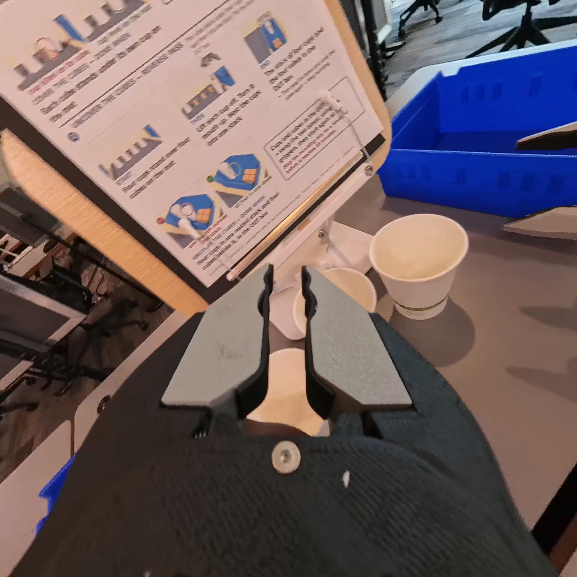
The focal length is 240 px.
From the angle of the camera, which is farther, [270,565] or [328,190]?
[328,190]

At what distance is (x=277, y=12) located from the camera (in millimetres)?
228

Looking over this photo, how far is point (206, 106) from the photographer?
225mm

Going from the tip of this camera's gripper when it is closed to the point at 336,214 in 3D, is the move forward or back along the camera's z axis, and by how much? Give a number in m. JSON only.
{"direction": "forward", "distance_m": 0.342}

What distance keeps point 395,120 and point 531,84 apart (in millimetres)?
187

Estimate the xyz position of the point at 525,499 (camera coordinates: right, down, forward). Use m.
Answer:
(0.195, 0.174, 0.199)

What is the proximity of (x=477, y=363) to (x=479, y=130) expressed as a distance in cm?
43.3

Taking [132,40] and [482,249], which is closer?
[132,40]

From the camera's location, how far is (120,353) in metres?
1.862

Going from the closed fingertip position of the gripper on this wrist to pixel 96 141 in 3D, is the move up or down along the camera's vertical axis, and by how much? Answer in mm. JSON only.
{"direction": "up", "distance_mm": 109}

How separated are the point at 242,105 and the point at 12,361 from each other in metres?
0.730

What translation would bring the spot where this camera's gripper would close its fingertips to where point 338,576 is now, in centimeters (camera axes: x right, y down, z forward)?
(0.8, 5.8, -11.6)

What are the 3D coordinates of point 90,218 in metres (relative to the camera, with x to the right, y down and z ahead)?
(-0.176, -0.062, 0.215)

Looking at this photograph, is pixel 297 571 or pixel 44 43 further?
pixel 44 43

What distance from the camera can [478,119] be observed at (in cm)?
42.9

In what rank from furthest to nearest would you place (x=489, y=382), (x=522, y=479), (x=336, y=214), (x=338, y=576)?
(x=336, y=214)
(x=489, y=382)
(x=522, y=479)
(x=338, y=576)

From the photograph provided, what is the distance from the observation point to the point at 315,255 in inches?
17.57

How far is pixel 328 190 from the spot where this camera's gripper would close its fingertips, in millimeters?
169

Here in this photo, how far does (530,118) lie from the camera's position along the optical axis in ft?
1.258

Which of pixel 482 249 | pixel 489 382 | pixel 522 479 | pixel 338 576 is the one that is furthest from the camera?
pixel 482 249

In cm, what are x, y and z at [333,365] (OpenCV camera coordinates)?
(1.4, 2.3, 7.4)

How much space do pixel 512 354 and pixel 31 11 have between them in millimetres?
506

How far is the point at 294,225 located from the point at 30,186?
0.232m

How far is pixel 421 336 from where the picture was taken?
0.301m

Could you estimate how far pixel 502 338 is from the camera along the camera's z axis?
0.867 feet

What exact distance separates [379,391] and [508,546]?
3.2 cm

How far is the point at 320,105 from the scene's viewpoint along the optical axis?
262 mm
